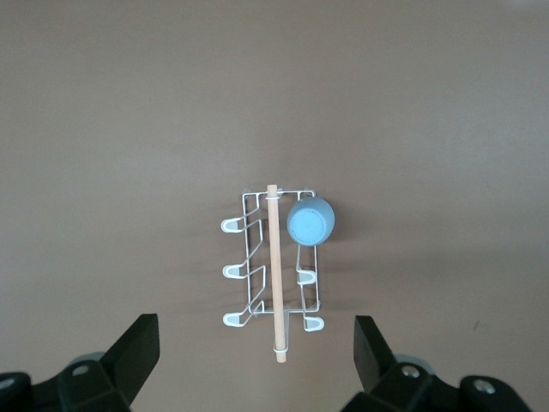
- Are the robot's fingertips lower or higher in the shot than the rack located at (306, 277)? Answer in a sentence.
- The robot's fingertips are lower in the shot.
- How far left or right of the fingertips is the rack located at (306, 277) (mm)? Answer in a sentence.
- Centering the tool tip on the rack located at (306, 277) calls for a sideways translation of 52 mm right.
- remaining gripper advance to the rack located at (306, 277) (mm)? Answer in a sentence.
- Along the gripper's pointing direction, the rack located at (306, 277) lies ahead of the fingertips by 308 mm.
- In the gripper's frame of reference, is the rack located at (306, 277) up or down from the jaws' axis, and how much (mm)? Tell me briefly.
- Move the gripper 62 mm down.
